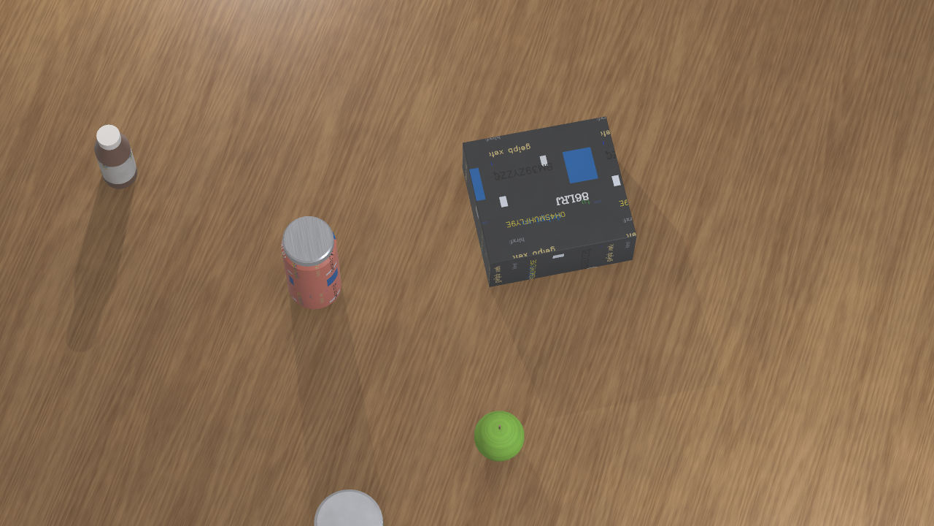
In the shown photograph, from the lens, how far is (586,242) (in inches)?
115.72

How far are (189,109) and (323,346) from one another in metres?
0.390

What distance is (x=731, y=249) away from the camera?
302.3 centimetres

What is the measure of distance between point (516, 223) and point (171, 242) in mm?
457

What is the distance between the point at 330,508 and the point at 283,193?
451mm

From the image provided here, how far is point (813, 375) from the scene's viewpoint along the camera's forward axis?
2.954 meters

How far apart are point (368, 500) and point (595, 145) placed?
551 mm

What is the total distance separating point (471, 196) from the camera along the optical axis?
301.8 centimetres

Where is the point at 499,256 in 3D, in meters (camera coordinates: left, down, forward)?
(-0.041, -0.009, 2.932)

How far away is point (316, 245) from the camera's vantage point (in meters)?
2.856

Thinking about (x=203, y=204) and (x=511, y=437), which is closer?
(x=511, y=437)

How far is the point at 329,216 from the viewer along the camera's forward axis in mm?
3039

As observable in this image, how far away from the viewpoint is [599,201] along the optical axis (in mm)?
2962

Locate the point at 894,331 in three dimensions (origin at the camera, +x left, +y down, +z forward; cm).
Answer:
(-55.3, 8.8, 297.8)

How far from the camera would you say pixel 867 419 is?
293.1cm
